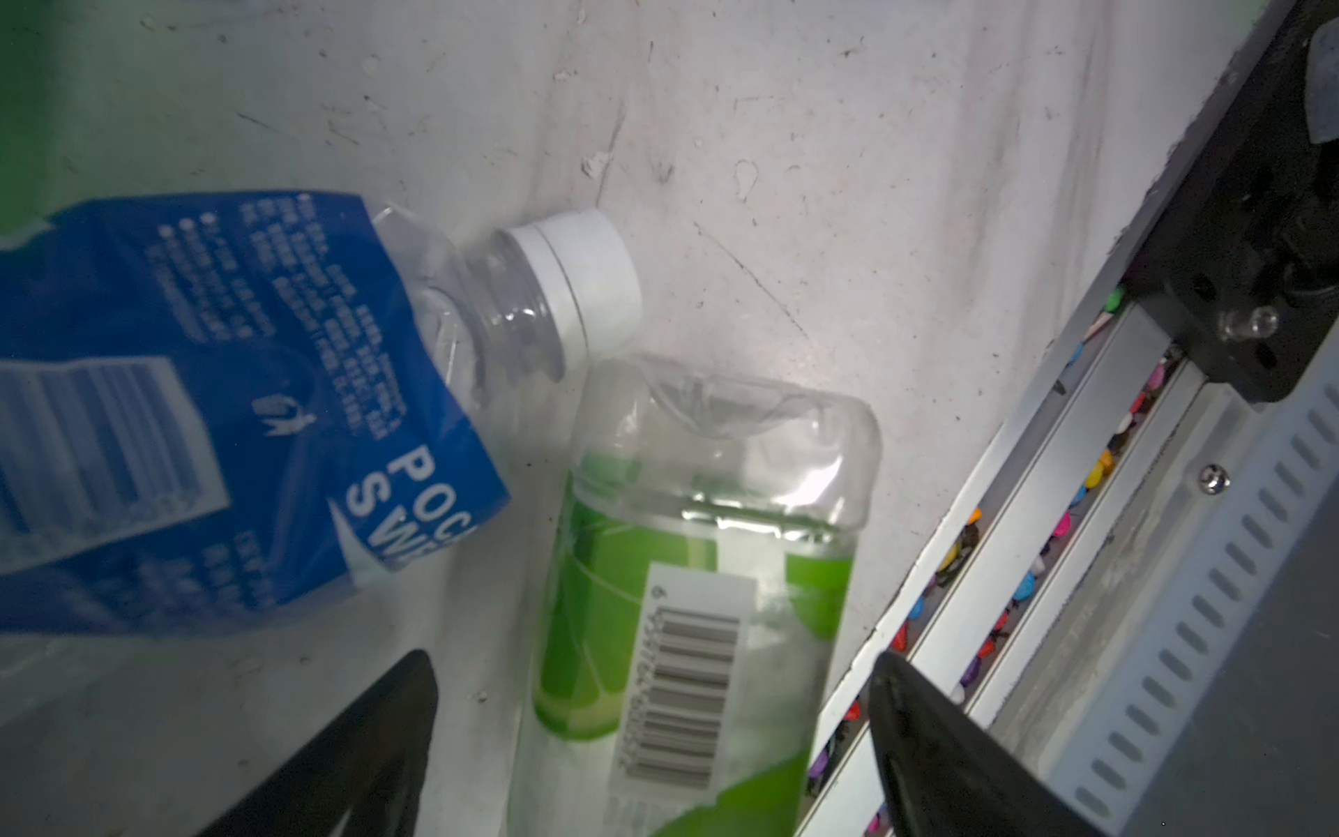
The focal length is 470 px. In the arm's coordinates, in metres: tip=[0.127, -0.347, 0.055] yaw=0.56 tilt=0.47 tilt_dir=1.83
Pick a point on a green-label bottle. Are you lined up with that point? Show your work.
Green-label bottle: at (696, 579)
Spot straight below the gripper: (653, 683)
Error right in the picture ≈ 0.003 m
Error up in the picture ≈ 0.028 m
Picture right, in the arm's axes = (cos(yaw), sin(yaw)) = (cos(0.56), sin(0.56)) = (0.847, 0.531)
Picture up, in the arm's axes = (-sin(yaw), cos(yaw)) = (-0.531, 0.847)
Move = error right × picture right + error up × picture up = 0.003 × (0.847, 0.531) + 0.028 × (-0.531, 0.847) = (-0.012, 0.025) m
Goal = tip + move = (0.127, -0.347) + (-0.012, 0.025) = (0.115, -0.322) m
Length of the move = √((-0.012)² + 0.025²) = 0.028 m
Lined up (within 0.02 m)? 0.028 ≥ 0.02, so no
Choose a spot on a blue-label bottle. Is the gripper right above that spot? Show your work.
Blue-label bottle: at (216, 406)
Spot straight below the gripper: (653, 683)
Error right in the picture ≈ -0.066 m
Error up in the picture ≈ 0.052 m
Picture right, in the arm's axes = (cos(yaw), sin(yaw)) = (cos(0.56), sin(0.56)) = (0.847, 0.531)
Picture up, in the arm's axes = (-sin(yaw), cos(yaw)) = (-0.531, 0.847)
Move = error right × picture right + error up × picture up = -0.066 × (0.847, 0.531) + 0.052 × (-0.531, 0.847) = (-0.084, 0.009) m
Goal = tip + move = (0.127, -0.347) + (-0.084, 0.009) = (0.043, -0.338) m
Length of the move = √((-0.084)² + 0.009²) = 0.084 m
Lined up (within 0.02 m)? 0.084 ≥ 0.02, so no
